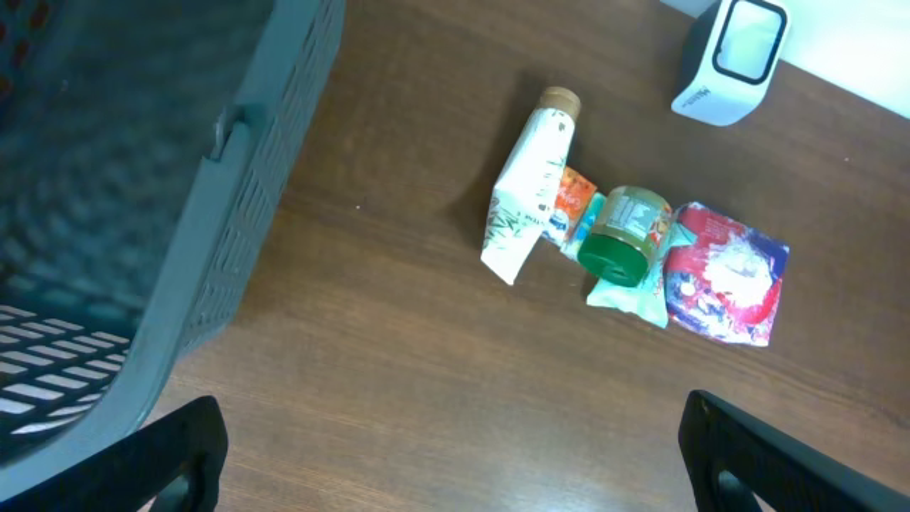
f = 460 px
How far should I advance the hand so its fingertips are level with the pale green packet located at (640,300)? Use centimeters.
34.2
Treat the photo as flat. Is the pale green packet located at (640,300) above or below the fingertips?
above
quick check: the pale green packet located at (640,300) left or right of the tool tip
right
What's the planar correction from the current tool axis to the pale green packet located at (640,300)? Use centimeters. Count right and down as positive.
[19.2, 18.1]
